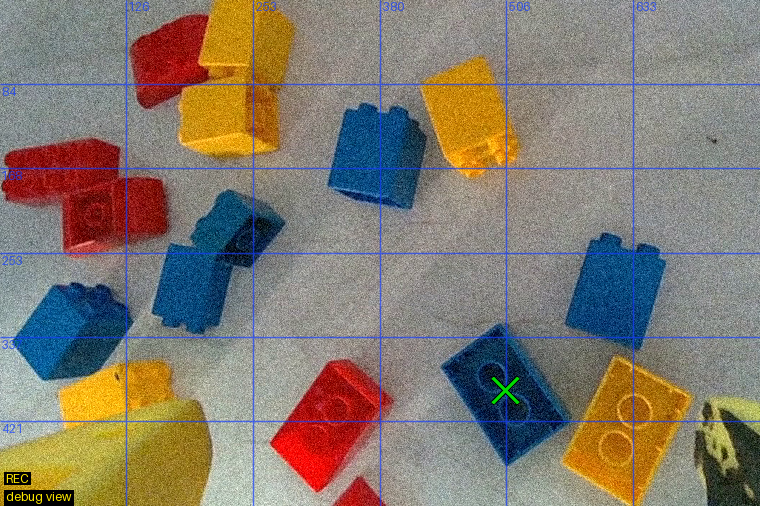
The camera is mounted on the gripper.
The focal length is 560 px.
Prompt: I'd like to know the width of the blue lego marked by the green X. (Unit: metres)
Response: 0.034

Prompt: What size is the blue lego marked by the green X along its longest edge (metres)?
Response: 0.048

